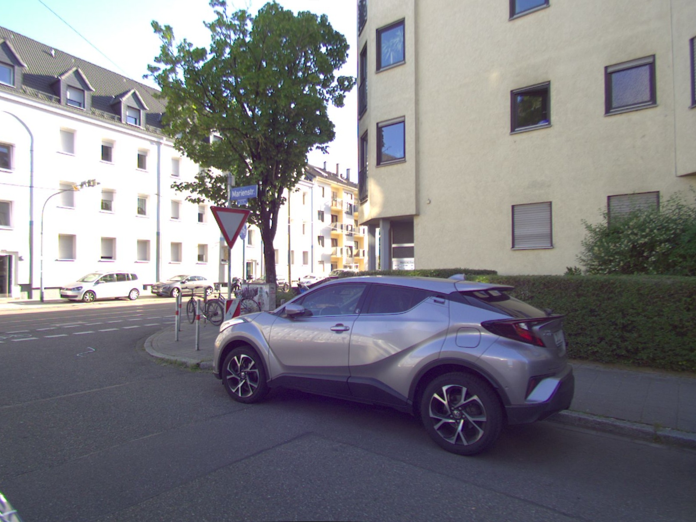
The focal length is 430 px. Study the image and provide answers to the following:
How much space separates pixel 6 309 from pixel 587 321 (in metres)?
22.7

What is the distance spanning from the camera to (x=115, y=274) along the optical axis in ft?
77.7

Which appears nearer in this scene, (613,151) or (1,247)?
(613,151)

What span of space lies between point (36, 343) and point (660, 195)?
13.4 meters

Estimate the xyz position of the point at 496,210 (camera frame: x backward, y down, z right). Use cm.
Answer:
(-1091, -121, 360)

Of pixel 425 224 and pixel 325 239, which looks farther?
pixel 325 239

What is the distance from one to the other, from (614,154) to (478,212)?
2978 mm

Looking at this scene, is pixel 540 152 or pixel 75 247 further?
pixel 75 247

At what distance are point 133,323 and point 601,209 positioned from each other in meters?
12.9

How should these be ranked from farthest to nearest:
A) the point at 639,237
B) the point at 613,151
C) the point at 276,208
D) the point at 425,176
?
the point at 276,208 → the point at 425,176 → the point at 613,151 → the point at 639,237

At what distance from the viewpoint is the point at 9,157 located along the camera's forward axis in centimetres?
2245

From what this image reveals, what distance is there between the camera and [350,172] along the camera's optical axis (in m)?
63.3

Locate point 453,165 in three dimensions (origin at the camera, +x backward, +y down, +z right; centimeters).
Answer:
(-1158, -245, 272)

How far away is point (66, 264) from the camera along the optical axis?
24345 millimetres

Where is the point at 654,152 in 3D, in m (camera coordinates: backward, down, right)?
(-9.13, -2.11, 6.10)

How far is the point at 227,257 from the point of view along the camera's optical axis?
36092mm

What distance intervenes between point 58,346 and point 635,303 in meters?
10.5

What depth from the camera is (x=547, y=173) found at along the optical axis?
1026 cm

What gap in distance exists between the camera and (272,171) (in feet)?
46.2

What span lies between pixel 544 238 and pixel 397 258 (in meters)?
5.83

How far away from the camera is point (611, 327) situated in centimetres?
680

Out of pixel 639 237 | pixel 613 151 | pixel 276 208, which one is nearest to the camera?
pixel 639 237

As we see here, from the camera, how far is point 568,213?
9991 millimetres
